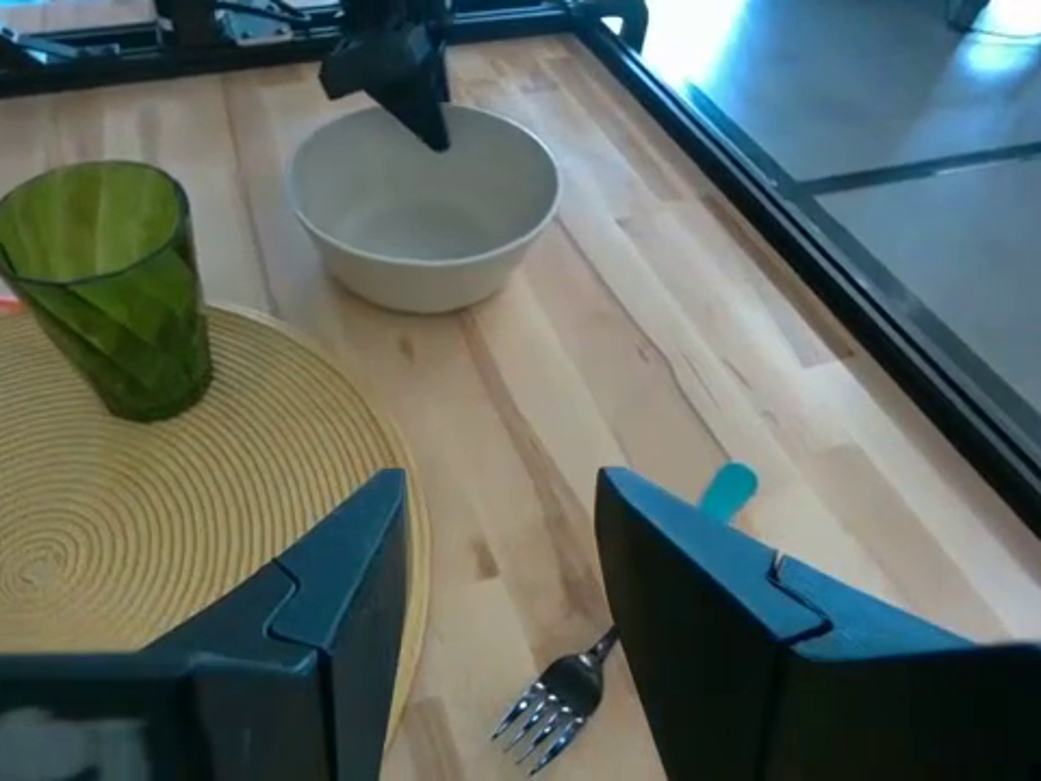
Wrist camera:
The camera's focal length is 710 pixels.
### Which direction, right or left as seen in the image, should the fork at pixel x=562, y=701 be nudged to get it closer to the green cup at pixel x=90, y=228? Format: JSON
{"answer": "left"}

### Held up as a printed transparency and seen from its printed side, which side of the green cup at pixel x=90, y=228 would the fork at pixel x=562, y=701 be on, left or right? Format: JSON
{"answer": "right"}

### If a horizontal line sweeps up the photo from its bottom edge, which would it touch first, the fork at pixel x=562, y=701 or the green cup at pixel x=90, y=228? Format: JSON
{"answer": "the fork"}

